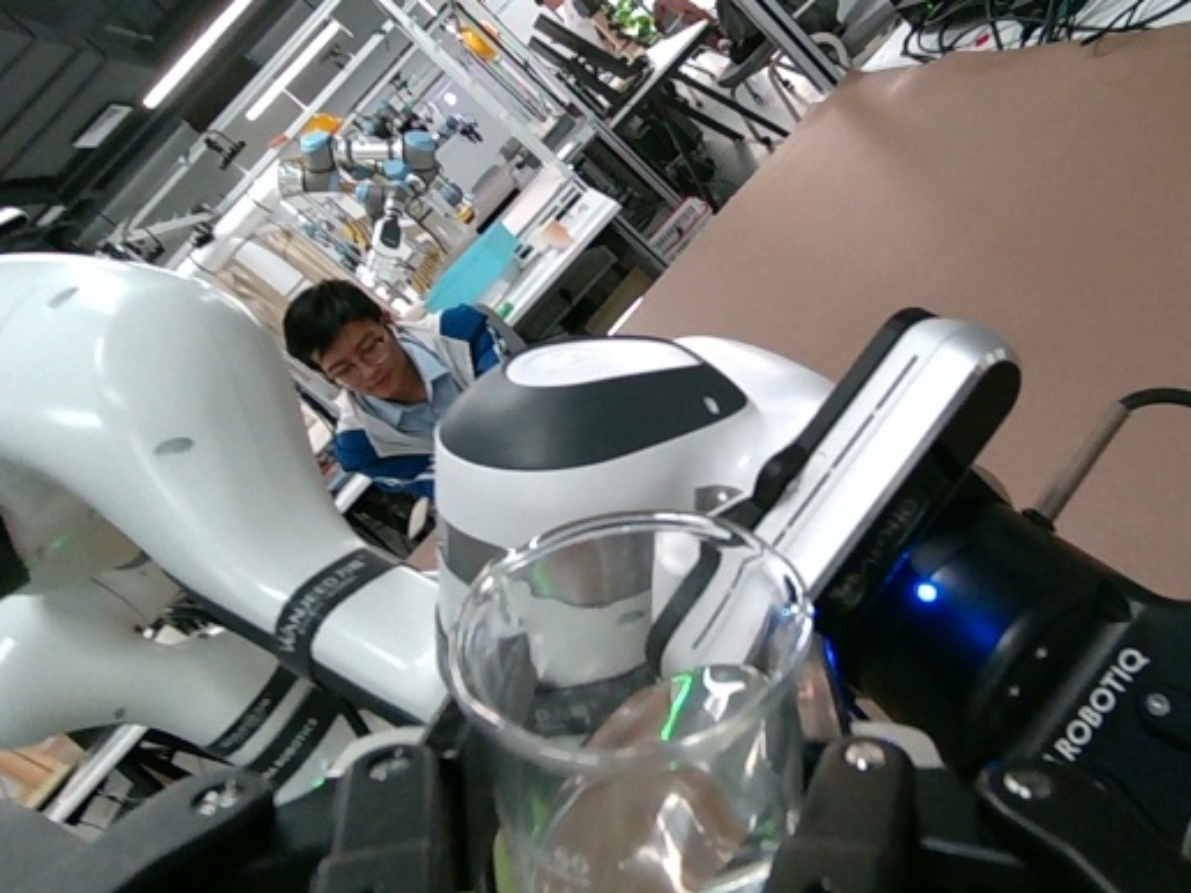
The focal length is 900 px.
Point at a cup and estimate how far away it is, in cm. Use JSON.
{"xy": [627, 651], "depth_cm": 15.5}
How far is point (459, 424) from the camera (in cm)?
35.1
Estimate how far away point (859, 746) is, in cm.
11.6
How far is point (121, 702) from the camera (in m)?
0.710
